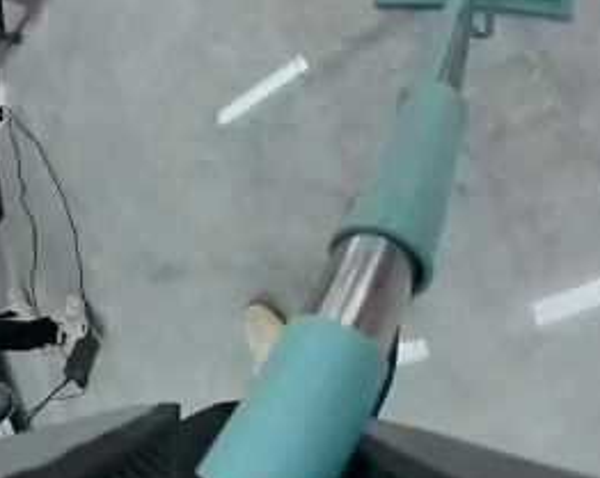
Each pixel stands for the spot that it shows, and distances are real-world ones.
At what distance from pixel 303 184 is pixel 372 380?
570 millimetres

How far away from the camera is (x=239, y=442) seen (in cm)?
7.9

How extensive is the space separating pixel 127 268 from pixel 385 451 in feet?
3.102

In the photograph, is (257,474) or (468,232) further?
(468,232)

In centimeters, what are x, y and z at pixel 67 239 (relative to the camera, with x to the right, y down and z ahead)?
(-79.1, -0.3, 100.7)

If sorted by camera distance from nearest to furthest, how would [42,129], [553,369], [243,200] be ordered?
[553,369]
[243,200]
[42,129]

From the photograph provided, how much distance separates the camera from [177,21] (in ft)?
2.380

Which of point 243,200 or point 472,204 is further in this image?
point 243,200

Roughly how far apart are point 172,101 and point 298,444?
834mm

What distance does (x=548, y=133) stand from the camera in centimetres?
46.7

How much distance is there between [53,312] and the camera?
1092 millimetres

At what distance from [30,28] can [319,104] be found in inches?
55.03

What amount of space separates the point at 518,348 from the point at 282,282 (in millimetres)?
435

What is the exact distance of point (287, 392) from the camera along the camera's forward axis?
0.278 feet

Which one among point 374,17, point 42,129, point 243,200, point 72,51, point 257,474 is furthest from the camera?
point 42,129

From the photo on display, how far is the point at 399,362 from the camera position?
1.915 feet

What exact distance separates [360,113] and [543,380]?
0.542 meters

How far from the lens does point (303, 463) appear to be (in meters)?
0.077

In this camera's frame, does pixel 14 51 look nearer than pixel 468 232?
No

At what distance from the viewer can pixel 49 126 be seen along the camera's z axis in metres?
1.013

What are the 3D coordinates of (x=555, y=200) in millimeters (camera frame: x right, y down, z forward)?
(391, -60, 473)

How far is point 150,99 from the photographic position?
2.575 ft

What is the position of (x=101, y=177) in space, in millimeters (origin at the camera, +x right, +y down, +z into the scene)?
(-576, -187, 893)
